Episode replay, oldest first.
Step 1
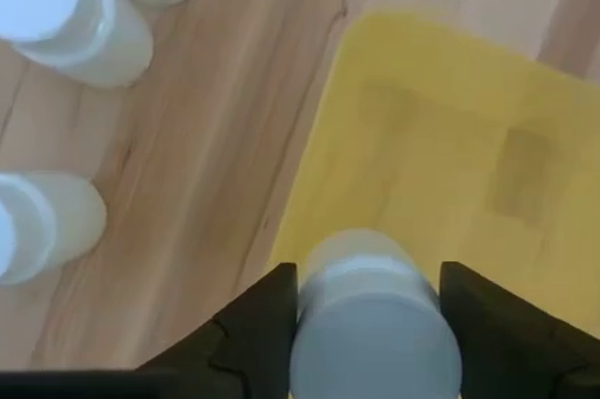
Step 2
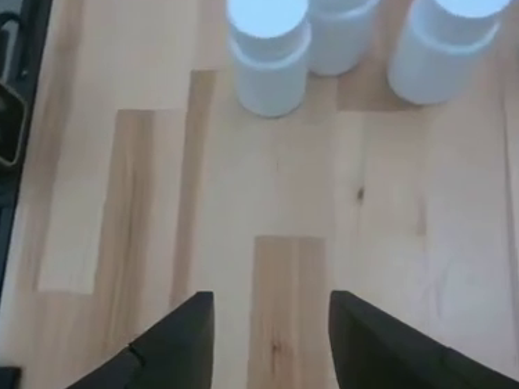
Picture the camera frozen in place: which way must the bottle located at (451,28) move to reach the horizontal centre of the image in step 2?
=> Left
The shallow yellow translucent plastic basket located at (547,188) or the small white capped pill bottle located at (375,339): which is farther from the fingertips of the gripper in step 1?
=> The shallow yellow translucent plastic basket
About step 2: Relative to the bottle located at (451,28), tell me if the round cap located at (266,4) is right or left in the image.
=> Left
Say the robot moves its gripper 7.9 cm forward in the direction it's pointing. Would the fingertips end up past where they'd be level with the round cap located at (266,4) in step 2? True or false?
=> False
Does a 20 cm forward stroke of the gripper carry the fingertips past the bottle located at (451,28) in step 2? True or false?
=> True
